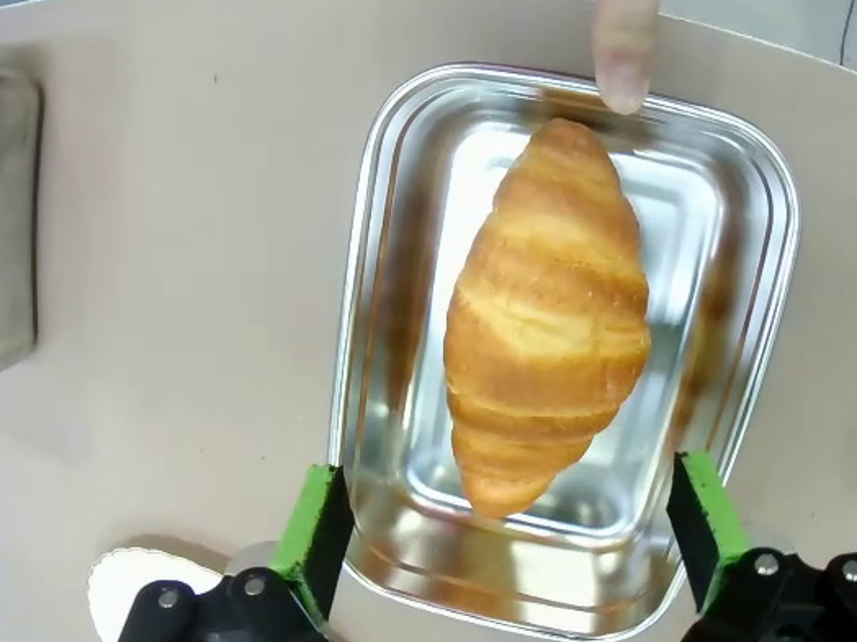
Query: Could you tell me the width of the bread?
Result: 6.4 centimetres
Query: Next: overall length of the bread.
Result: 12.5 centimetres
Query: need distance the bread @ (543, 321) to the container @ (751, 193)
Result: 7.8 centimetres
